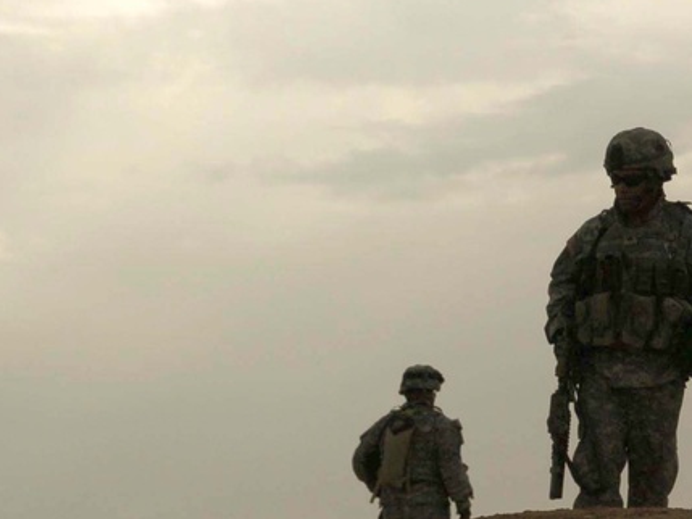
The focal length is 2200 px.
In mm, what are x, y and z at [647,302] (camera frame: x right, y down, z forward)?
(1551, 220, 11363)

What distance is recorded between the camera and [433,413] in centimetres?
1665

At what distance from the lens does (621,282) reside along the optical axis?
11504mm

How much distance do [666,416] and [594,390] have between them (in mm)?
406

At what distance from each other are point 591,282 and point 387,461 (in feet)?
17.2

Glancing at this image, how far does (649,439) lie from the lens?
11.5 metres

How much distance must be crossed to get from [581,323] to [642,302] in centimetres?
37

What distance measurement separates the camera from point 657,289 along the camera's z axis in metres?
11.4

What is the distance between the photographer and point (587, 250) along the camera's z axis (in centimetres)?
1166

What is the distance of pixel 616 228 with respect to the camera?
11.7m

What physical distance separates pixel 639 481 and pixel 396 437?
5.12 metres

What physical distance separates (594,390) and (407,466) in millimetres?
5037

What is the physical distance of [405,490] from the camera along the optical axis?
54.3ft

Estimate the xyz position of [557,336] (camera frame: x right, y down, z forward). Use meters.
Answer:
(1.12, 0.41, 11.69)

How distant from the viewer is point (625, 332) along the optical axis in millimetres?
11381

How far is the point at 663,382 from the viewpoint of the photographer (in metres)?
11.4

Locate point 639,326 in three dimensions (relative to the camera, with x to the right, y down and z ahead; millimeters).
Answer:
(1507, 344, 11344)
